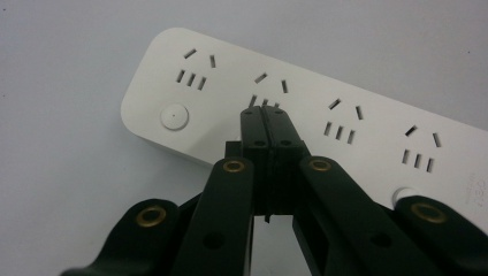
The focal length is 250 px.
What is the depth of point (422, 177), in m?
0.127
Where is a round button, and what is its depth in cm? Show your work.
Pixel: (175, 116)
Edges: (162, 123), (187, 111)
Size in the image = √((187 − 162)² + (123 − 111)²) = 28 px
Physical size ≈ 1.4 cm
Depth = focal length × physical size ÷ size in the image = 250 × 1.4 ÷ 28 = 12.5 cm
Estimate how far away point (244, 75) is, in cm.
13.8
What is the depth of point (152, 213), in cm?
6.0
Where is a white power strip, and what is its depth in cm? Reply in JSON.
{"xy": [408, 152], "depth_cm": 13.0}
